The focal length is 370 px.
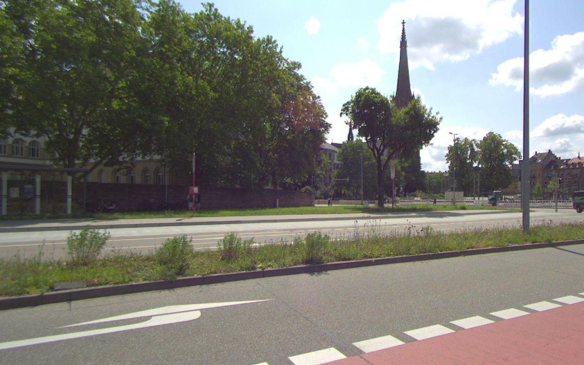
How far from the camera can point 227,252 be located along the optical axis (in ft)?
23.9

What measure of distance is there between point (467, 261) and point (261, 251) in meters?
4.33

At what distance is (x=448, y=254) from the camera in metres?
8.23

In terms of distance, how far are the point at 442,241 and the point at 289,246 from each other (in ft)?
12.9

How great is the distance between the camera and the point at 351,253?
7.55m

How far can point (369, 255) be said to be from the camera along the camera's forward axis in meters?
7.68

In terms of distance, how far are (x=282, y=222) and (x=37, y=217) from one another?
39.6ft

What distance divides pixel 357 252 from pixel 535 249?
16.9ft

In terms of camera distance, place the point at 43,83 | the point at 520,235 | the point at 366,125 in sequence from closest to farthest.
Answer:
the point at 520,235 < the point at 43,83 < the point at 366,125

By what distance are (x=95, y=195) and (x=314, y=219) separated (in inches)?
739

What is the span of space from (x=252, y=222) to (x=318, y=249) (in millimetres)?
12508

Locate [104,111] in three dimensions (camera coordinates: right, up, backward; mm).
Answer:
(-13446, 4920, -27997)

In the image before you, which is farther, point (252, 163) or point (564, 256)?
point (252, 163)

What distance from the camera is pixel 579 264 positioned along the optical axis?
7.19 meters

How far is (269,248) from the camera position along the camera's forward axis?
7843mm

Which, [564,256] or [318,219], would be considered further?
[318,219]

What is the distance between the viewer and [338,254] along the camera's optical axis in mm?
7518

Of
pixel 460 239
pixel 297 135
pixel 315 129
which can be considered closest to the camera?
pixel 460 239

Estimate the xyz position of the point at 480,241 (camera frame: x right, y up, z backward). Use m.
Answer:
(4.98, -1.49, -9.43)

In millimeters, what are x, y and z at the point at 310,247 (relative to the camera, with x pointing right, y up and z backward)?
(357, -1199, -7077)

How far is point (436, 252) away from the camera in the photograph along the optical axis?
830cm

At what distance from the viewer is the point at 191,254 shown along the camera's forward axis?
24.7 ft

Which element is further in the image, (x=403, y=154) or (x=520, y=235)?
(x=403, y=154)
